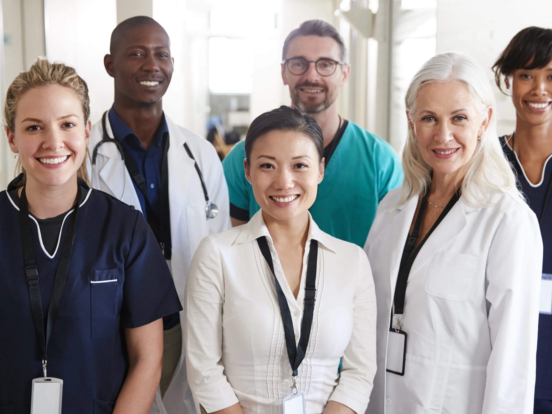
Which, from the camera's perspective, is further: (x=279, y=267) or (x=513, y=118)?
(x=513, y=118)

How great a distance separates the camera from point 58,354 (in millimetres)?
1209

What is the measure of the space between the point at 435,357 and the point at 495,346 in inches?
6.0

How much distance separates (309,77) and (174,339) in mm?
1112

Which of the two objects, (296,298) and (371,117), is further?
(371,117)

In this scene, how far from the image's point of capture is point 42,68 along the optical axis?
1.28 meters

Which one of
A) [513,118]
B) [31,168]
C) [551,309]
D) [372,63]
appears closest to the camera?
[31,168]

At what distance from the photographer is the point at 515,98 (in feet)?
5.51

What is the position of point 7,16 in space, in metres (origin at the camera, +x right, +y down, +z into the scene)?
(-1.36, -0.97, 2.62)

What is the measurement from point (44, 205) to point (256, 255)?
54cm

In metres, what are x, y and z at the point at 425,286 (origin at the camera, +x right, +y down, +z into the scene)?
(0.39, 0.21, 1.33)

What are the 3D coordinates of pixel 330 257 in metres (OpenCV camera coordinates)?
(0.14, 0.13, 1.34)

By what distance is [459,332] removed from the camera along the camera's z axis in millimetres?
1299

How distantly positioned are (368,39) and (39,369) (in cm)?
354

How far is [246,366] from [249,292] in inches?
7.3

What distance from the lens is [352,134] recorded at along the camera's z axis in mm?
2058

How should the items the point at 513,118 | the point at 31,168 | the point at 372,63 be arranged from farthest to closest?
1. the point at 372,63
2. the point at 513,118
3. the point at 31,168

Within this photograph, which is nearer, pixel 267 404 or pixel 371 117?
pixel 267 404

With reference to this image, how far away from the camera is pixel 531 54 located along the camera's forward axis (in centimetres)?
162

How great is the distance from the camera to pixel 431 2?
9.66ft

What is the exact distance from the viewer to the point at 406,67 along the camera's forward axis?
3.37 m

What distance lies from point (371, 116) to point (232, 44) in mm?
3028

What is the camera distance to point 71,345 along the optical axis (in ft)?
3.98
